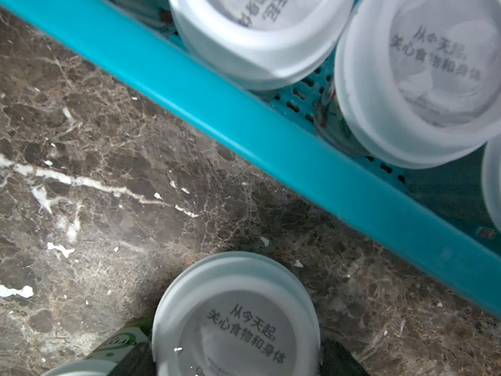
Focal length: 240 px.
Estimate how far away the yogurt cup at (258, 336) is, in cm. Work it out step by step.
Real size ~ 6.7 cm
Edge pixels: (152, 336), (319, 336)
Size in pixels = 319 - 152 = 167 px
Depth = focal length * real size / size in pixels = 240 * 6.7 / 167 = 9.6 cm
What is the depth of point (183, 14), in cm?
8.6
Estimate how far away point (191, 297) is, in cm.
9.3
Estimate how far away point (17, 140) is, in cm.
15.9
